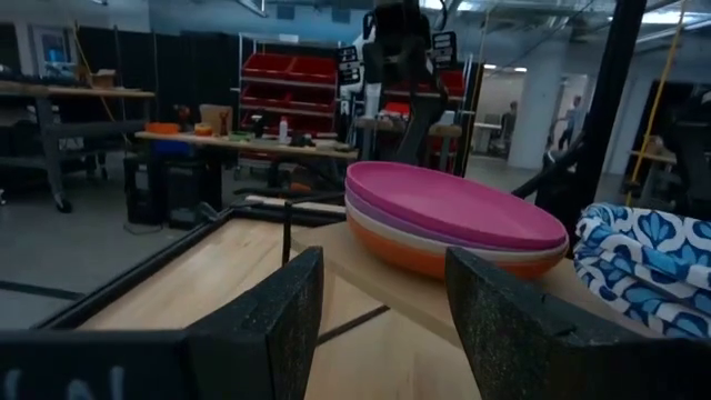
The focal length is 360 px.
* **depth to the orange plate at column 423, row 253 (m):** 0.255
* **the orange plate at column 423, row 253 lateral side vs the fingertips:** right
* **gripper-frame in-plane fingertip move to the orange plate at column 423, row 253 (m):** right: 0.036, down: 0.065
